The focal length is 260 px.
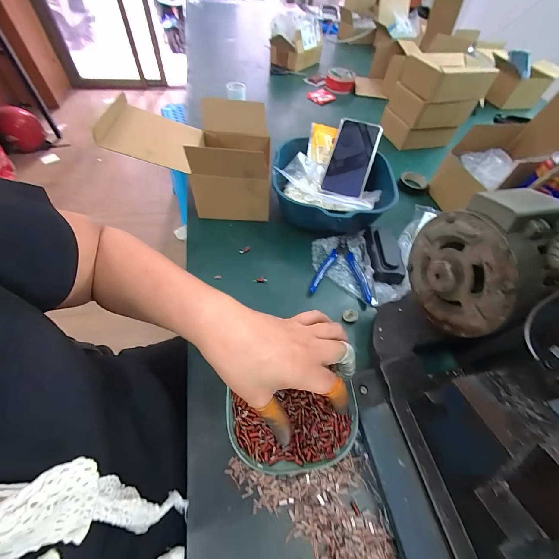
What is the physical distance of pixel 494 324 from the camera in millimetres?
235

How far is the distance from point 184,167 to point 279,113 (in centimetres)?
58.4

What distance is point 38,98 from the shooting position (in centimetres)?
176.5

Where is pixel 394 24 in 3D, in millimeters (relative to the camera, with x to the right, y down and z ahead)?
(411, -915, 940)

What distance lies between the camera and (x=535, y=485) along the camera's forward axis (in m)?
0.183

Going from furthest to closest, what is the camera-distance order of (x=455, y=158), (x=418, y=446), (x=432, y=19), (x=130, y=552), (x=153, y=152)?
(x=432, y=19)
(x=455, y=158)
(x=153, y=152)
(x=418, y=446)
(x=130, y=552)

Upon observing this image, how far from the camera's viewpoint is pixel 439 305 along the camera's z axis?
293 millimetres

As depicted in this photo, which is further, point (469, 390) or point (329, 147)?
point (329, 147)

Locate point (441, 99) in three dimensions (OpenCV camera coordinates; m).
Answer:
(0.330, -0.366, 0.533)

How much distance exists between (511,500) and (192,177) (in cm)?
48.5

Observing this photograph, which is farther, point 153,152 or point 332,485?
point 153,152

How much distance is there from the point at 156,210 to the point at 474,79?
164.3cm

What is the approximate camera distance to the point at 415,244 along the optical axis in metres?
0.314

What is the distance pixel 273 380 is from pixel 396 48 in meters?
1.032

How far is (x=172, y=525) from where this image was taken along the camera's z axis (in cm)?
21.4

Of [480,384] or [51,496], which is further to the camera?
[480,384]

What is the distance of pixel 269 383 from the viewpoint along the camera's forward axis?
21.7 centimetres

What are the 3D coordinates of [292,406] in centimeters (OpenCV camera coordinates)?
(1.4, 13.7, 28.2)

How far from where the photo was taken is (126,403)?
228 mm

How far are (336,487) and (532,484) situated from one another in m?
0.152

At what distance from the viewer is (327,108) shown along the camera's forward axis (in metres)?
0.769

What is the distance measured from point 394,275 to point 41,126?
8.028ft

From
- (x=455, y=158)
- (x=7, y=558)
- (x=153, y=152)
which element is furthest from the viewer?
(x=455, y=158)
